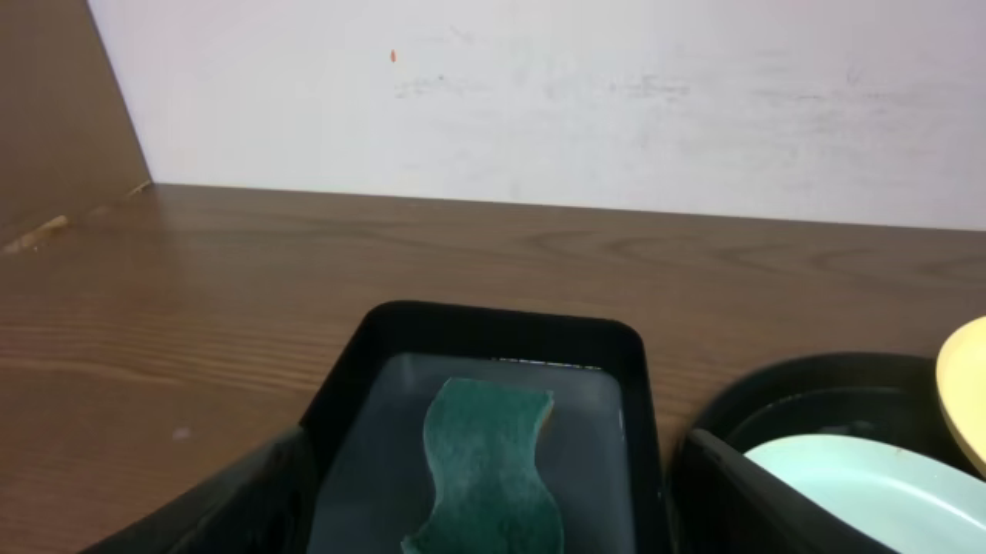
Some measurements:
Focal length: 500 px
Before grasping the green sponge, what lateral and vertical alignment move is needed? right 0.0 centimetres, down 12.5 centimetres
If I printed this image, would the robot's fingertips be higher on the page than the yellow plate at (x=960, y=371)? no
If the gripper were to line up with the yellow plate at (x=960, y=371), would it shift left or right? right
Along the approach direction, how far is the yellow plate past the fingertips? 18.3 centimetres
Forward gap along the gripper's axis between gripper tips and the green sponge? 8.7 centimetres
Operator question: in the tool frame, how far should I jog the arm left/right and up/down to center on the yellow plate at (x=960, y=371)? right 29.1 centimetres, down 11.7 centimetres
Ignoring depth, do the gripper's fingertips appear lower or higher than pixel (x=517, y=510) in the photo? higher
